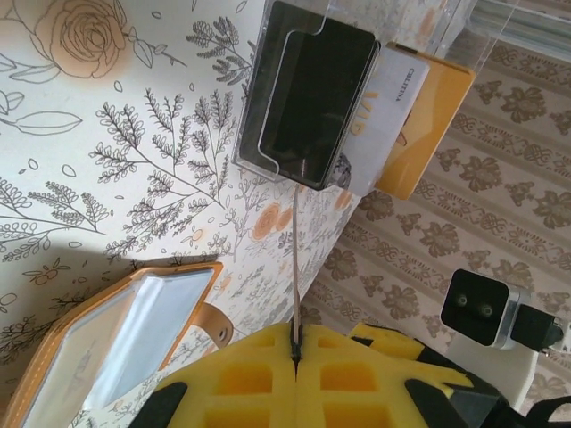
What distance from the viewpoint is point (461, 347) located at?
9.03 inches

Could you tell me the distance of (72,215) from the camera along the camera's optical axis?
0.142 m

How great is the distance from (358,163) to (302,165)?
0.037 m

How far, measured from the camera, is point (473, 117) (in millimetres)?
646

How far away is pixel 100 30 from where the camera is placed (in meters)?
0.114

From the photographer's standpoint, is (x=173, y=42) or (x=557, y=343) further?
(x=557, y=343)

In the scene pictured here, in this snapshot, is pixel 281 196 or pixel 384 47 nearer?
pixel 384 47

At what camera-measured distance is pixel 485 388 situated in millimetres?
178

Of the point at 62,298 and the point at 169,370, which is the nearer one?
the point at 62,298

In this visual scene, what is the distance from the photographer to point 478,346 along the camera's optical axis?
22.0 centimetres

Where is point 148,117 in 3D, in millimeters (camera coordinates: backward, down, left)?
(-148, -42, 60)

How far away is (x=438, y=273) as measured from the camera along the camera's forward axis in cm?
64.5

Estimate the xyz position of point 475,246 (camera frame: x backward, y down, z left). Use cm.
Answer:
(-62.7, 5.8, -33.9)

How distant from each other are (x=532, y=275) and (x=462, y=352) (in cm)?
47.4

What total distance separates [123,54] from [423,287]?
644 millimetres

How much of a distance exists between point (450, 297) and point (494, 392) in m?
0.071

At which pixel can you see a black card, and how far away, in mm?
(312,89), 186 mm

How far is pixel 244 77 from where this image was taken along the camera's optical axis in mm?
188
